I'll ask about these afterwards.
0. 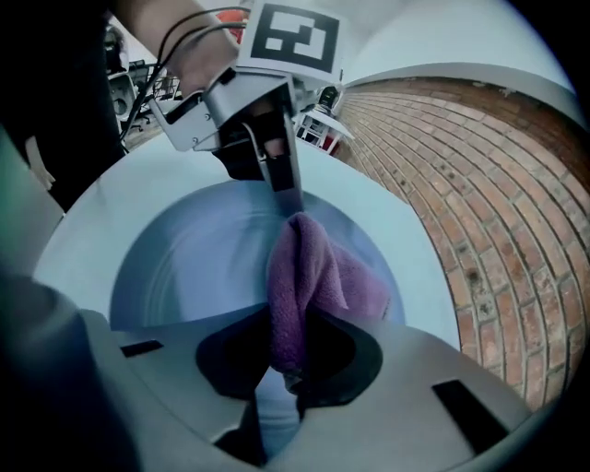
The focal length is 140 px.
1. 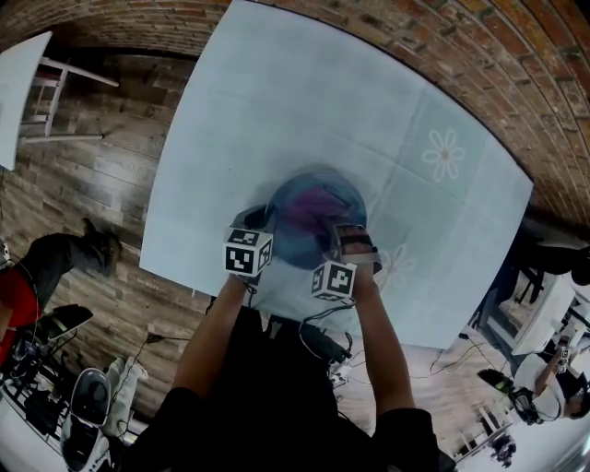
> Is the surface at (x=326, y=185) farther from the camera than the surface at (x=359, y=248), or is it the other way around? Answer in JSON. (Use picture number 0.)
{"value": "surface at (x=326, y=185)"}
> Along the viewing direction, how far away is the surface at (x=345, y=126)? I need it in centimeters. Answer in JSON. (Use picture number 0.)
{"value_cm": 152.7}
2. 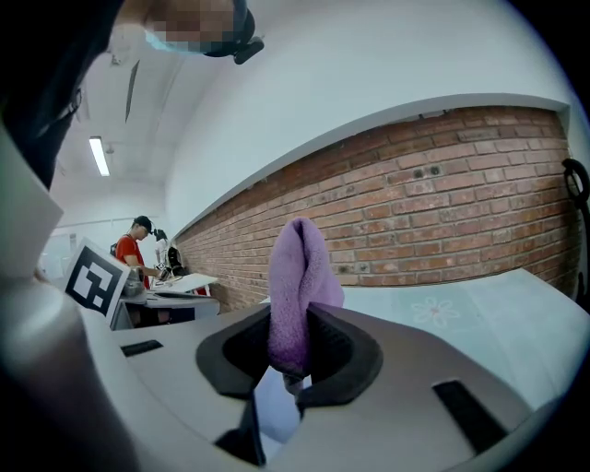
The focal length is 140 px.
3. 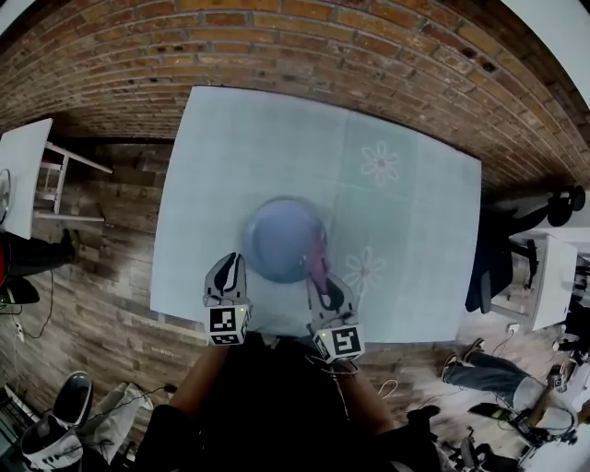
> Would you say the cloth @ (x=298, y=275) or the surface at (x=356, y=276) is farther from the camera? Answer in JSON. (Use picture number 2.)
{"value": "surface at (x=356, y=276)"}
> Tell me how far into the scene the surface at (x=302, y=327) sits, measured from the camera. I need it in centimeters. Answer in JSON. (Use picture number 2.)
{"value_cm": 8.5}
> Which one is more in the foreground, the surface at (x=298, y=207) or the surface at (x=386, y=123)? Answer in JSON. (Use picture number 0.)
{"value": "surface at (x=298, y=207)"}
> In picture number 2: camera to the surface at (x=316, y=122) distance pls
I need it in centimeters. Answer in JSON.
{"value_cm": 47.4}
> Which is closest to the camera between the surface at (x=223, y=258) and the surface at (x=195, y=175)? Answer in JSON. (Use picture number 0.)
{"value": "surface at (x=223, y=258)"}
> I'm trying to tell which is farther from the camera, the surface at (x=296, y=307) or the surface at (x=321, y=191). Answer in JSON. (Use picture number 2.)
{"value": "surface at (x=321, y=191)"}
